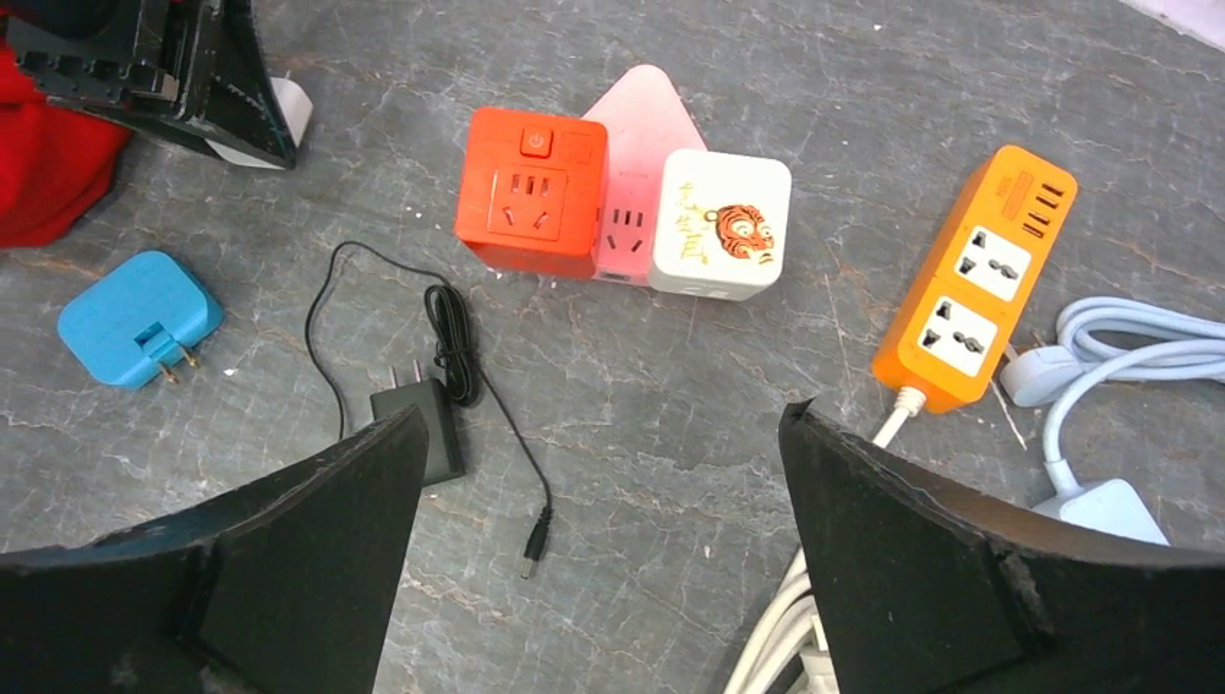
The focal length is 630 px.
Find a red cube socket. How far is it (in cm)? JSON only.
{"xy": [538, 155], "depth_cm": 26.3}
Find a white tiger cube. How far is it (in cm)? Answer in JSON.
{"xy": [725, 201], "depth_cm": 27.0}
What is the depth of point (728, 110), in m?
0.392
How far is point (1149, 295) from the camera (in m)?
0.371
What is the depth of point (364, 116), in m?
0.379
